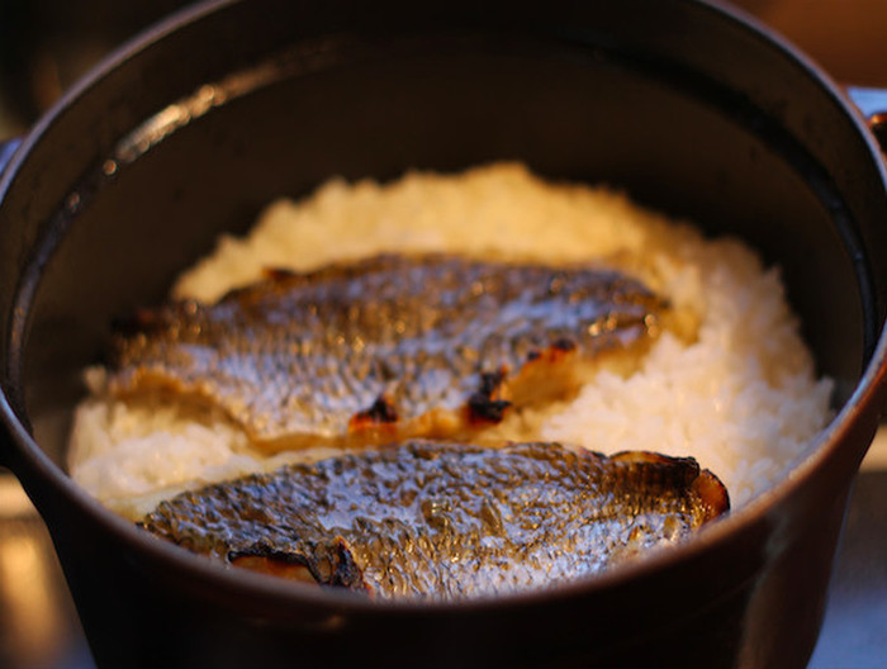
The distance of the grilled fish fillet at pixel (445, 517) from pixel (540, 554) is about 2.4 centimeters.
In camera coordinates, the grilled fish fillet at pixel (445, 517) has a depth of 35.5 centimeters.
Of pixel (279, 293) and pixel (540, 554), the shallower in depth is pixel (540, 554).
As the crow flies, pixel (479, 194) to pixel (279, 293) is 7.9 centimeters.
By my estimate, pixel (479, 194) is 47.4 centimeters from the camera.
In camera coordinates, pixel (472, 366) has a depth of 40.6 centimeters.
